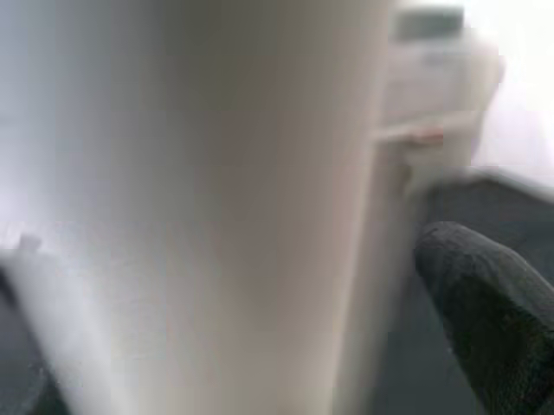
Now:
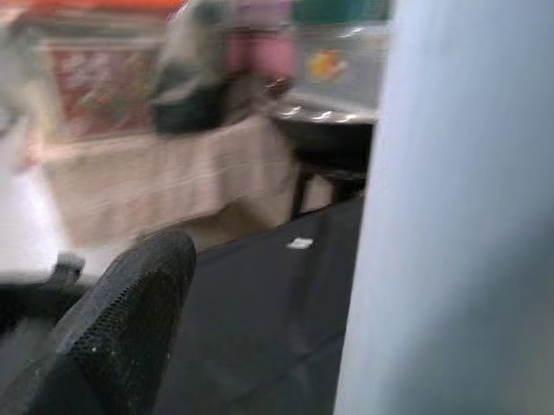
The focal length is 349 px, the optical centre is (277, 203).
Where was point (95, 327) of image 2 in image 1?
on the gripper
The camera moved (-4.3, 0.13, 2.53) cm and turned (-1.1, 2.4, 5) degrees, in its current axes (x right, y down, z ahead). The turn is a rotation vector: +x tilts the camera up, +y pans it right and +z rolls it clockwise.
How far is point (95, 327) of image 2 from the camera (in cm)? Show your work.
In image 1: it moves with the camera, so can't triangulate
Depth by eye ≈ 6.0 cm
